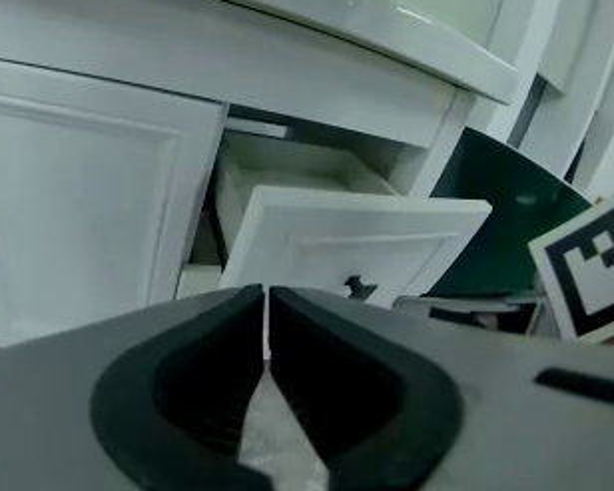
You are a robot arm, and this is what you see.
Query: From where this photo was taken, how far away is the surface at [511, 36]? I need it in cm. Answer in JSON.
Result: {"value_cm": 98.0}
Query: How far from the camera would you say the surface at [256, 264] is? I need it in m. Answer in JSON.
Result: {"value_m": 0.238}
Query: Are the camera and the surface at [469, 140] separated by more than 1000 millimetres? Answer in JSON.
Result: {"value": false}
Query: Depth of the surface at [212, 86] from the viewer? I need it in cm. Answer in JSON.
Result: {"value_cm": 24.1}
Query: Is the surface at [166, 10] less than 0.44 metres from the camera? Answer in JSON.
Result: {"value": true}
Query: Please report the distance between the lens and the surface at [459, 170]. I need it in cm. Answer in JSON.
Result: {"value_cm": 78.7}
